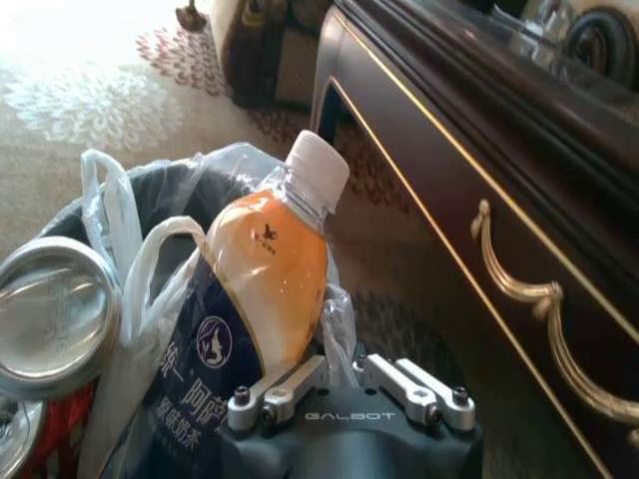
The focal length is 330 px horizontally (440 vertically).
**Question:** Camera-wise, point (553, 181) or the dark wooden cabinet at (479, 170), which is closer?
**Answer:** point (553, 181)

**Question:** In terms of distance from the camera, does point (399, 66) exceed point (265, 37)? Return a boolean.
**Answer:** false

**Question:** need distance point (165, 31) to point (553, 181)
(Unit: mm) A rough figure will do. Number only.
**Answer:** 1625

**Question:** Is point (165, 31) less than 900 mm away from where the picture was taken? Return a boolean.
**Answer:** false

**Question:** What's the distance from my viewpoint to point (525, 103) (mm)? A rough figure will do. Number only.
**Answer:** 396

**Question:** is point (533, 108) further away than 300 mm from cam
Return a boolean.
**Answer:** true

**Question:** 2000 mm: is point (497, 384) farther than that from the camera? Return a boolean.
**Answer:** false

